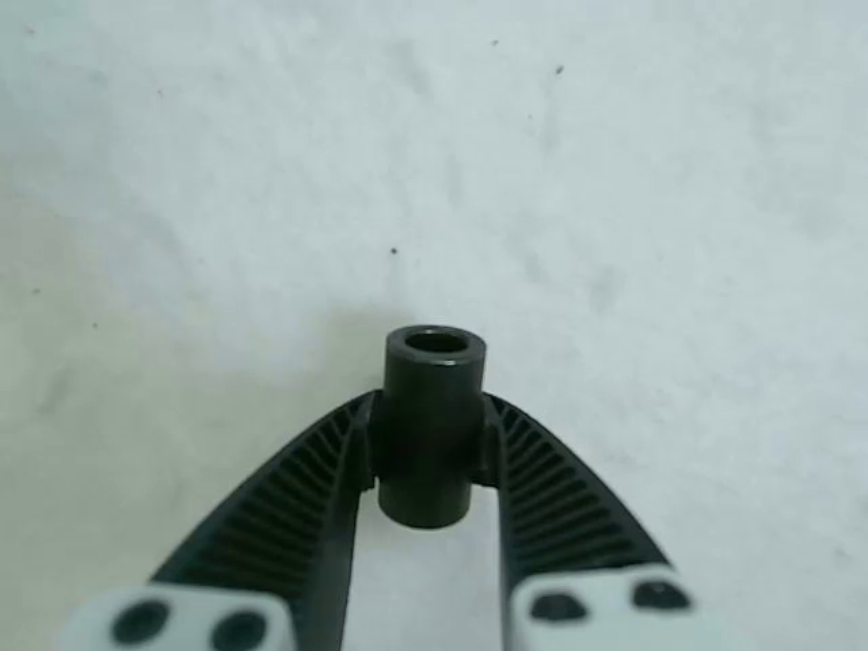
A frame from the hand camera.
Input: Compute the depth of the black sleeve in camera coordinates.
Output: 11.3 centimeters
Input: Teleop here, how wide is the black sleeve so I can set the jaws?
Output: 2.0 centimeters
Input: I need the length of the black sleeve.
Output: 4.0 centimeters
